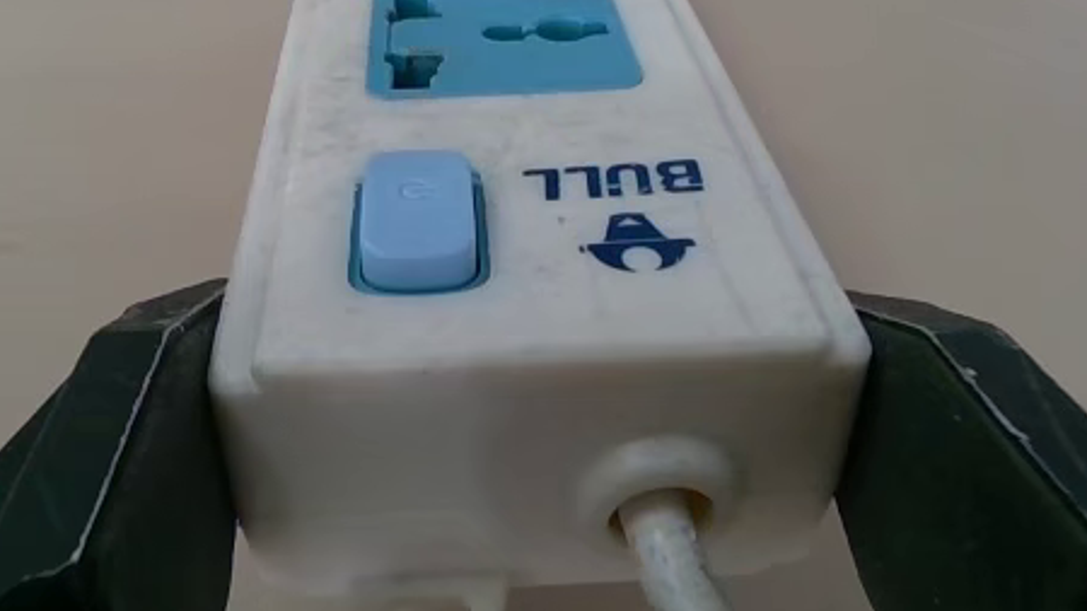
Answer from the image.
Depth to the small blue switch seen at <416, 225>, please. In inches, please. It's about 3.4 inches away.
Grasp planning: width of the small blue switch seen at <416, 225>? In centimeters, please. Roughly 1.1 centimeters.
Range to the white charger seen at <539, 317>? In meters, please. About 0.081 meters from the camera.
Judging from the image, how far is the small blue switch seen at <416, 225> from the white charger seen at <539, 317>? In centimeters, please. Approximately 1.4 centimeters.
